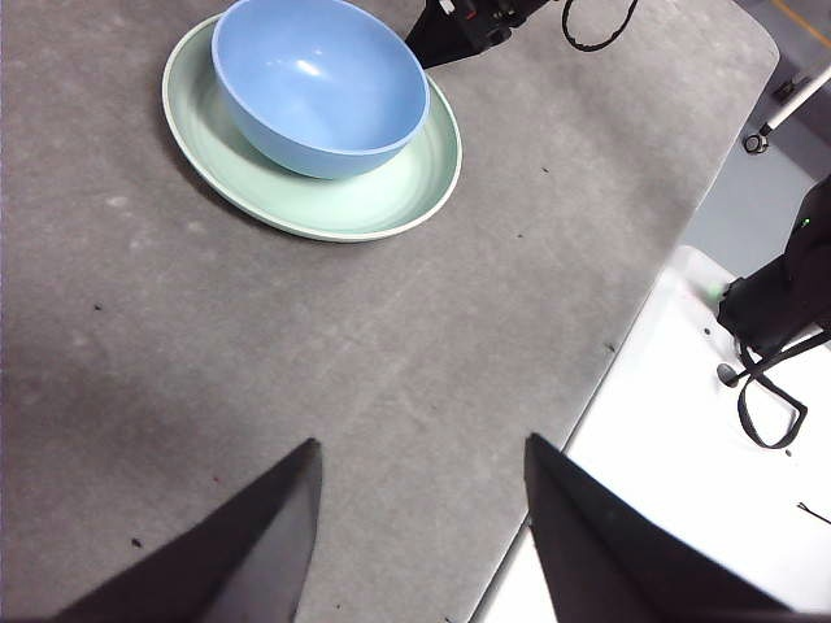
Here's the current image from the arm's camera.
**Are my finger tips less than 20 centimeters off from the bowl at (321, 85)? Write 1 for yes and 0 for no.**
0

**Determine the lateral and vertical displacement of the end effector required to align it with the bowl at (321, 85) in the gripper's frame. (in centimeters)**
left by 7.7 centimeters, then up by 7.6 centimeters

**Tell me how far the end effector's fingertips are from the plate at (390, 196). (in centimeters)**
31.4 centimeters

